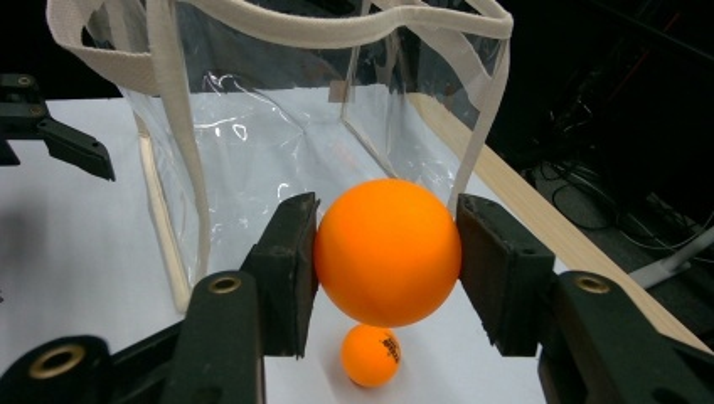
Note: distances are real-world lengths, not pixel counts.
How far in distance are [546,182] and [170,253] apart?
5.503 feet

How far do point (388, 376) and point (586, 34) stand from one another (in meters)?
1.422

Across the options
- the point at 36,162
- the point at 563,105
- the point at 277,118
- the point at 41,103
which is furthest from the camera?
the point at 563,105

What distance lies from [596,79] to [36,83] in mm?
1893

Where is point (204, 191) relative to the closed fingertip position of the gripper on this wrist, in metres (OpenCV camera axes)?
(-0.085, -0.014, 0.071)

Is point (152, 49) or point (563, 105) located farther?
point (563, 105)

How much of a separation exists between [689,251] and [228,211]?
1594mm

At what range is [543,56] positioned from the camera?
1.313m

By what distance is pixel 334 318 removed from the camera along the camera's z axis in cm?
27.4

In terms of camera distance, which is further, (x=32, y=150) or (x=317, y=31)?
(x=32, y=150)

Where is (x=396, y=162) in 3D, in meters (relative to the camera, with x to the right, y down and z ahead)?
(0.048, -0.047, 0.428)

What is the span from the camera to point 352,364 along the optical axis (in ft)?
0.754

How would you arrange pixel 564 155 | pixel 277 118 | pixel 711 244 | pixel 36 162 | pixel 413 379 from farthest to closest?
1. pixel 564 155
2. pixel 711 244
3. pixel 277 118
4. pixel 36 162
5. pixel 413 379

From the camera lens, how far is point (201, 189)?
0.180 meters

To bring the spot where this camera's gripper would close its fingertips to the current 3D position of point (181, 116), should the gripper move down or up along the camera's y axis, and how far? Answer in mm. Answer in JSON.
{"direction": "up", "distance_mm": 44}

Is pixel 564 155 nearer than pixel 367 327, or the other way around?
pixel 367 327

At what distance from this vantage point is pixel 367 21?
0.148 meters

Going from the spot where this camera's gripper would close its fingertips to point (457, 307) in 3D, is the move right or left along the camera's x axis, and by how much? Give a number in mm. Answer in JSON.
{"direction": "right", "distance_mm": 76}

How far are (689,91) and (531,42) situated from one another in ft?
1.809

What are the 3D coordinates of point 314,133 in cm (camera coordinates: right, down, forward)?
(-4.9, -8.1, 43.1)

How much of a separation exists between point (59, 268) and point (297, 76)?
333mm

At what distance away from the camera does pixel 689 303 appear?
129.2 centimetres

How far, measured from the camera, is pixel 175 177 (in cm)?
33.8

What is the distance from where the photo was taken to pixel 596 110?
1.661 metres

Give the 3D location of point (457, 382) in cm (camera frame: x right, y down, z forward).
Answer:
(7.3, 12.9, 26.0)

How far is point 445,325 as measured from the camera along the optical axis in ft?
0.954

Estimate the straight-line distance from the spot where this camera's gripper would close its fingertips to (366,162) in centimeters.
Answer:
31.2
